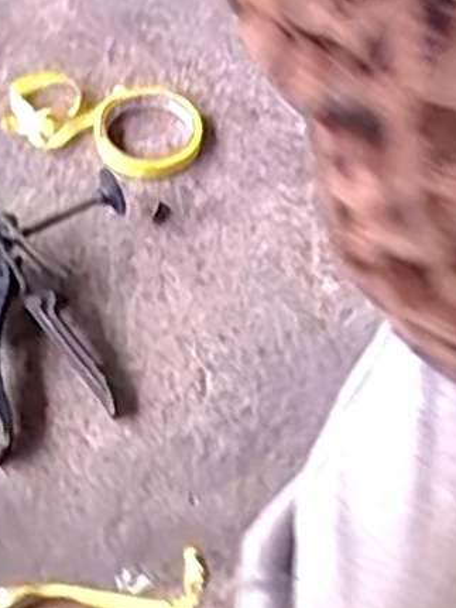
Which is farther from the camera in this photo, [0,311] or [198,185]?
[198,185]

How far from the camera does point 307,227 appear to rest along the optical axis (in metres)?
0.82

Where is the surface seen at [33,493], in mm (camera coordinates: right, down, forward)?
(-145, 140, 672)

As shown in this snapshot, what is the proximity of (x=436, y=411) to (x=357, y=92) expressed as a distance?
16.2 cm

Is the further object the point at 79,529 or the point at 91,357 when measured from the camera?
the point at 91,357

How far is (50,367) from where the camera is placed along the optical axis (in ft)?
2.45

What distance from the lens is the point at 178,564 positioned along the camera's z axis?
0.65 m

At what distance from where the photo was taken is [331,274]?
0.79 m

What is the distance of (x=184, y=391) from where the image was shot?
72.7 cm

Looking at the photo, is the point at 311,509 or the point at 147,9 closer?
the point at 311,509

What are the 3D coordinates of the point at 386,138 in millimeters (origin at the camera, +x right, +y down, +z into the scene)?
(55, -56, 331)

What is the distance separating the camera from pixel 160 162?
85.2 centimetres

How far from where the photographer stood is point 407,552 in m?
0.41

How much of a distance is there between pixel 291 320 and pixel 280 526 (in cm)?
31.5

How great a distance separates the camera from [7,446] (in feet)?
2.23

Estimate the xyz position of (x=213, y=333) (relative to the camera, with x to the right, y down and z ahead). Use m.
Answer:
(-0.012, 0.025, 0.757)

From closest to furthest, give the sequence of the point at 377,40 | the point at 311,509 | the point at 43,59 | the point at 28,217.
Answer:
1. the point at 377,40
2. the point at 311,509
3. the point at 28,217
4. the point at 43,59

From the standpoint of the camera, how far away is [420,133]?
32.4cm

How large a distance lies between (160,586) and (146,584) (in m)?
0.01

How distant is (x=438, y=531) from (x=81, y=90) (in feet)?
2.01

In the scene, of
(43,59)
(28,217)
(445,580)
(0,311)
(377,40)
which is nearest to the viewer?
(377,40)

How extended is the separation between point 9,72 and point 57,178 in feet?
0.46

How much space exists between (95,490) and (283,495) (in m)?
0.23
